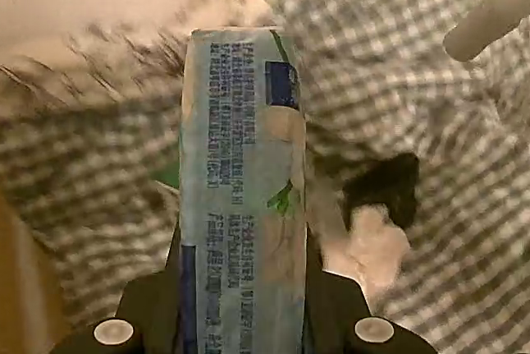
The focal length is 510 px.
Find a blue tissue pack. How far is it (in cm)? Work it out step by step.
Pixel: (243, 203)
Edges: (180, 229), (306, 230)
Apparent span = √((306 - 180)² + (230 - 229)²) = 126 px
Actual span ≈ 2.3 cm
Distance from the camera = focal length × actual span / apparent span = 510 × 2.3 / 126 = 9.3 cm
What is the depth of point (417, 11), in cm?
48.2
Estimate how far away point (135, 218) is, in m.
0.448
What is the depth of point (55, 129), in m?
0.445
